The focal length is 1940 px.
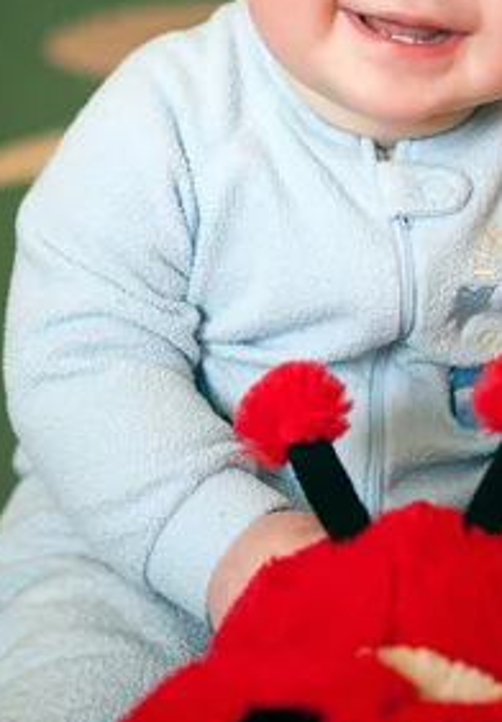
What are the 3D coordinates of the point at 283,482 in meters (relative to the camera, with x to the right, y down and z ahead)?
(0.01, 0.05, 0.85)

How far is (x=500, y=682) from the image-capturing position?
24.3 inches

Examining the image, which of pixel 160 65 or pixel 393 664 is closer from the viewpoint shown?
pixel 393 664

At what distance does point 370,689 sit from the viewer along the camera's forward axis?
0.59 meters

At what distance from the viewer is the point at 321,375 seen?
672 mm

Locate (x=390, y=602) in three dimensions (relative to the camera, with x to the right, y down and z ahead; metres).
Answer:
(0.05, 0.08, 0.63)

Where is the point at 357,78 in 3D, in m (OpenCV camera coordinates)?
(0.04, -0.11, 0.77)

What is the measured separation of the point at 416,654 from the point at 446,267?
9.9 inches

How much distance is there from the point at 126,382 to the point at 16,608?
4.4 inches

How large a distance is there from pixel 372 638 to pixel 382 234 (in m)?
0.25

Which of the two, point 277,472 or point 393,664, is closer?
point 393,664

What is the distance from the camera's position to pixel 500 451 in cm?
68

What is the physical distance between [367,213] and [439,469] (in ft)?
0.40

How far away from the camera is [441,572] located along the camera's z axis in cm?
64

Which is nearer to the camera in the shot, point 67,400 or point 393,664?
point 393,664

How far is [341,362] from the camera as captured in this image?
0.85 metres

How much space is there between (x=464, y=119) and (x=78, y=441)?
0.22 m

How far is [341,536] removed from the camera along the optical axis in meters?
0.67

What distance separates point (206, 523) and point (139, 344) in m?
0.09

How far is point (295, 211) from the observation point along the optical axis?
2.72ft

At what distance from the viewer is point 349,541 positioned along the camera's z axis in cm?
66
